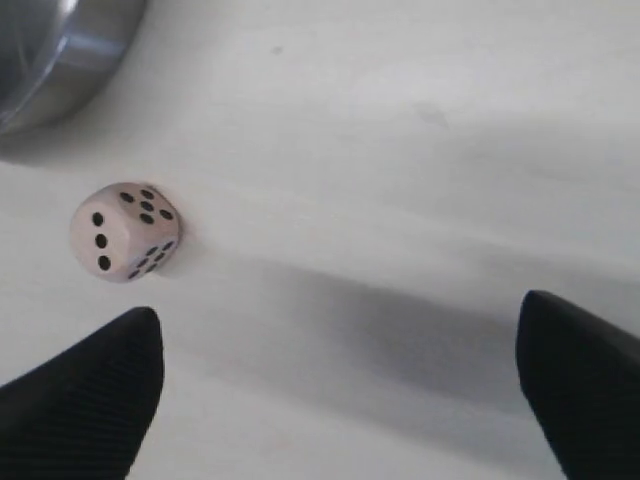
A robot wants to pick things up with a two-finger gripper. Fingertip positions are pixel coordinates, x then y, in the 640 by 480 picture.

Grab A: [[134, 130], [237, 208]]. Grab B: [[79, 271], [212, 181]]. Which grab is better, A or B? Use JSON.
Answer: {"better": "B", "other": "misses"}

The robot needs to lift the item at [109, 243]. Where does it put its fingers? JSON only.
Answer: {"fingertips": [[98, 184], [183, 276]]}

